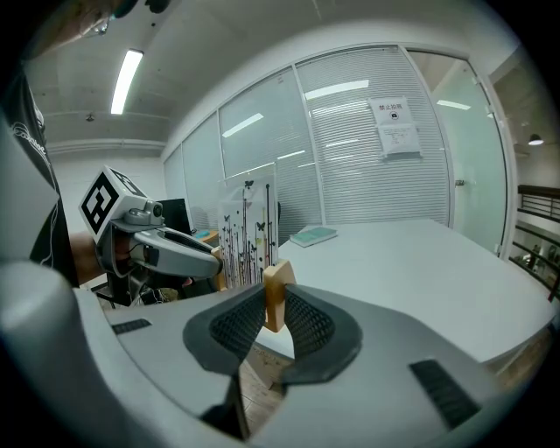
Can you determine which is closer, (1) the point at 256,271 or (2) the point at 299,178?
(1) the point at 256,271

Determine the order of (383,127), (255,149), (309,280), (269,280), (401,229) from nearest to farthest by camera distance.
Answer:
(269,280)
(309,280)
(401,229)
(383,127)
(255,149)

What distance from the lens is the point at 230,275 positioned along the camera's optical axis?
13.7 centimetres

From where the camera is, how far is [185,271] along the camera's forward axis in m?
0.12

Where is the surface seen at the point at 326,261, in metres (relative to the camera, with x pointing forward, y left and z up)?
(0.530, -0.202, -0.167)

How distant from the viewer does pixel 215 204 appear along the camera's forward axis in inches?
70.27

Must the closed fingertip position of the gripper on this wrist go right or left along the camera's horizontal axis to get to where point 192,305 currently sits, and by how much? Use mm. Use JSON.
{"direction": "left", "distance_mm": 46}

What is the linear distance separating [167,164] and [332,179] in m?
3.56

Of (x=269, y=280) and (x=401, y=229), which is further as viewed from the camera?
(x=401, y=229)

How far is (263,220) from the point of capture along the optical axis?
4.44 inches

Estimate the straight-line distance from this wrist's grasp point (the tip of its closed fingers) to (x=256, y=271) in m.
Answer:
0.02

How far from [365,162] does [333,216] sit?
518 millimetres

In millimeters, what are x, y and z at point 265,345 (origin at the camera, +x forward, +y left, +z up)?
(225, 29, -268)

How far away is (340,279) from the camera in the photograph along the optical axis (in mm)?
394

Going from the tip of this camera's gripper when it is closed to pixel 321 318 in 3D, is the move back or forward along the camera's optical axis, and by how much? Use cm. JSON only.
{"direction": "back", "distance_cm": 4.3}

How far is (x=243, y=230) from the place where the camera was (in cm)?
12.3

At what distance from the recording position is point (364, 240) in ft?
2.11

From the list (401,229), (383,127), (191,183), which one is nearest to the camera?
(401,229)

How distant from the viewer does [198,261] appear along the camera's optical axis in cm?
13.1

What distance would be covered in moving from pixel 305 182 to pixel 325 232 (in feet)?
1.78

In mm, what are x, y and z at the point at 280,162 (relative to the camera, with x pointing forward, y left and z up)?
(1224, -15, 580)

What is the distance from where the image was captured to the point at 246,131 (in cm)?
132.4

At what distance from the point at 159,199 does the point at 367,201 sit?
404.9 cm

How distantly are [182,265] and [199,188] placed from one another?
2233mm

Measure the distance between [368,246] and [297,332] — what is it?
64.3 centimetres

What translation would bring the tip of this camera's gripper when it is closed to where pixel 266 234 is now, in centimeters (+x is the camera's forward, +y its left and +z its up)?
(0.6, 0.4, 4.2)
